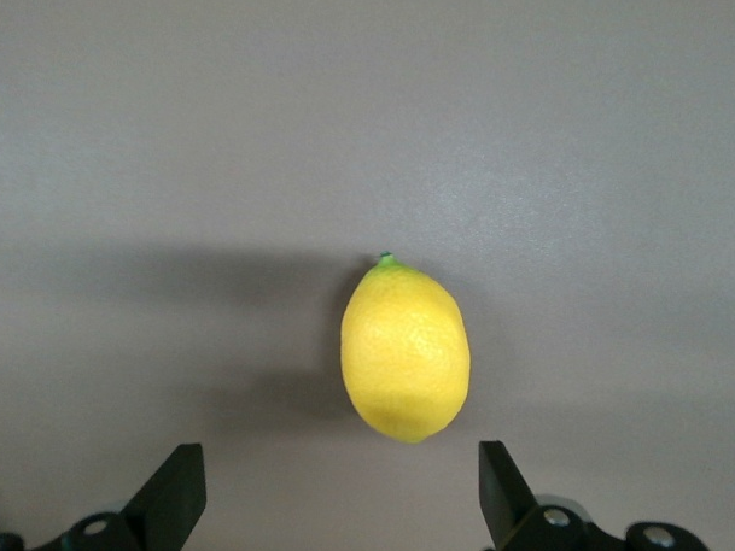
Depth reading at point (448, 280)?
Approx. 10.0 in
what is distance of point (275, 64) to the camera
Approx. 9.7 in
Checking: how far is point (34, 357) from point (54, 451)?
Approx. 2.2 in
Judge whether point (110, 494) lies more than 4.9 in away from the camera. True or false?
True
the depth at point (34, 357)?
Approx. 10.4 in
